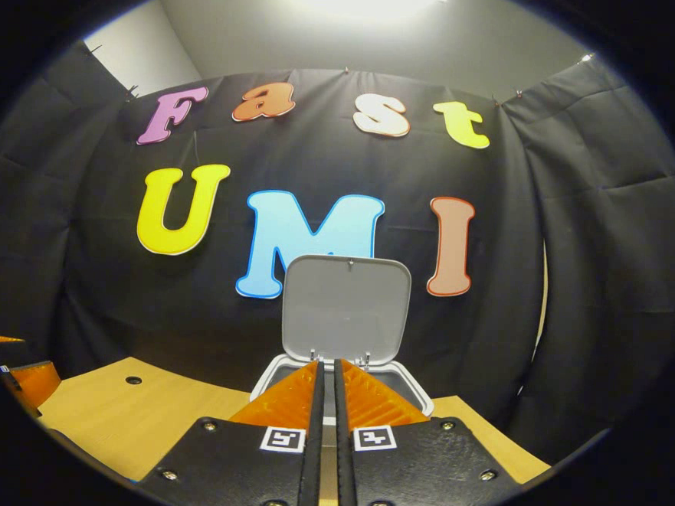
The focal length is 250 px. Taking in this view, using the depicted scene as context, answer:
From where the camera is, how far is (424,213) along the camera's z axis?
23.98 inches

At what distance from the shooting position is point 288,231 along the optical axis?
0.572 meters

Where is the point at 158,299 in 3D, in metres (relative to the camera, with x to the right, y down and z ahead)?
(-0.518, 0.152, 0.553)

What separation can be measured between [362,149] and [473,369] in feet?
2.720

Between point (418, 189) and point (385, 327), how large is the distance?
0.442m

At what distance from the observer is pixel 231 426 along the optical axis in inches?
2.35

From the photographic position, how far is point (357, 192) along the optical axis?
0.605 metres

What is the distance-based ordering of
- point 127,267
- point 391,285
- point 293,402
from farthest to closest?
1. point 127,267
2. point 391,285
3. point 293,402

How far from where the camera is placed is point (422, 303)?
0.601m

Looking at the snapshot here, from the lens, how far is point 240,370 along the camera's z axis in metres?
0.562

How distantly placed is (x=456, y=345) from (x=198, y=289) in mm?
752

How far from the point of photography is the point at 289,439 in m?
0.057

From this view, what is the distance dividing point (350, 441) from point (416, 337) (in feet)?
2.005

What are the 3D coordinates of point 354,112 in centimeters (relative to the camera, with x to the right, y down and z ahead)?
(5.8, -51.2, 65.8)

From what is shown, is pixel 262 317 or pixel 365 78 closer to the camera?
pixel 262 317

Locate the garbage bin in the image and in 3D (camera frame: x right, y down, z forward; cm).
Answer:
(418, 392), at (10.5, 19.9, 24.9)

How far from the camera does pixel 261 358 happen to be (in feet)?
1.850

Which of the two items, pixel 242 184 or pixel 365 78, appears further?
pixel 365 78
